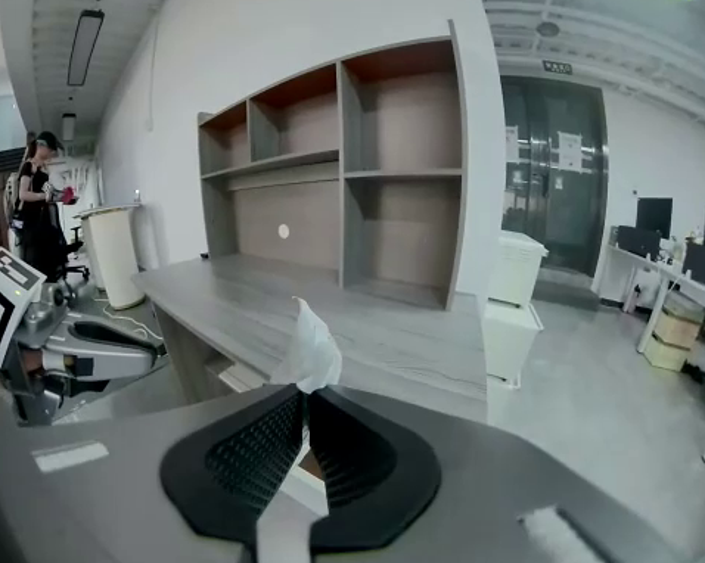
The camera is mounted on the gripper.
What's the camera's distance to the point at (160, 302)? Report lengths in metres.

0.417

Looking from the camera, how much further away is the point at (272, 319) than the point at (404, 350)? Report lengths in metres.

0.063

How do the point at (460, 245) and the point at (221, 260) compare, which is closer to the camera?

point at (460, 245)

